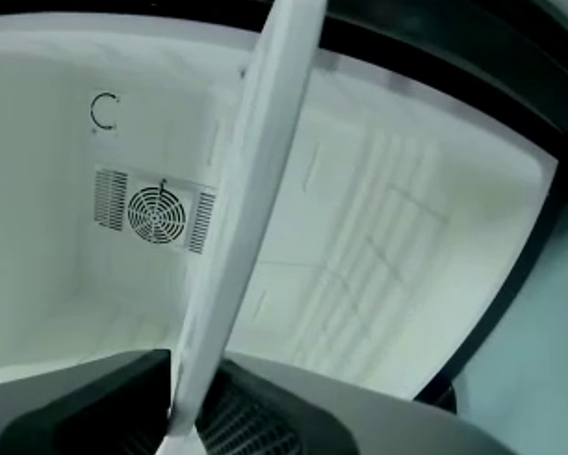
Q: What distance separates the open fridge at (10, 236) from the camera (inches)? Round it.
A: 8 inches.
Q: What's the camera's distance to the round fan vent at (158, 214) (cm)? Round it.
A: 33 centimeters.
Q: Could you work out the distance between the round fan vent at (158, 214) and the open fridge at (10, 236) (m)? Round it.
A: 0.18 meters.
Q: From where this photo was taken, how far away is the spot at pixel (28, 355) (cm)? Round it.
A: 24 centimeters.
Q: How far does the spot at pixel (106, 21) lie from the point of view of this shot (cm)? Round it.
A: 9 centimeters.
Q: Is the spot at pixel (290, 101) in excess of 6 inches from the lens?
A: No.
